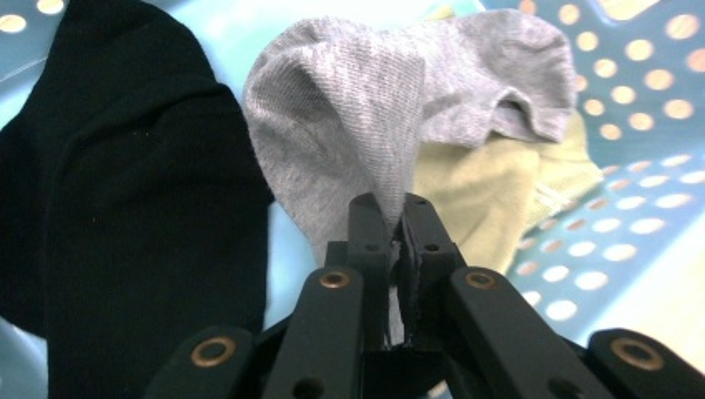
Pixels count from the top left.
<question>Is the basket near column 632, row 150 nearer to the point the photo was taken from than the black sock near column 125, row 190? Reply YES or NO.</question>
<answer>NO.</answer>
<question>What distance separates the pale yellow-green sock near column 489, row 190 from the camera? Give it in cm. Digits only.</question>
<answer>16.2</answer>
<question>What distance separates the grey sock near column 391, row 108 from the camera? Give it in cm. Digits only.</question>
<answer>9.2</answer>
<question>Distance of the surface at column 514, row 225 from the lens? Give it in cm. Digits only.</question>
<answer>15.4</answer>
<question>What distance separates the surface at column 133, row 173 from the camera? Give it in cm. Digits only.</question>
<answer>14.0</answer>
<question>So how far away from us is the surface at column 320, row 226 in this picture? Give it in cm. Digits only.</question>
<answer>13.4</answer>
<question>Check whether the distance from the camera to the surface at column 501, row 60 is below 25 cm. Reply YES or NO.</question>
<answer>YES.</answer>
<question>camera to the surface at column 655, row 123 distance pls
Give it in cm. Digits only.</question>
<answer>16.0</answer>
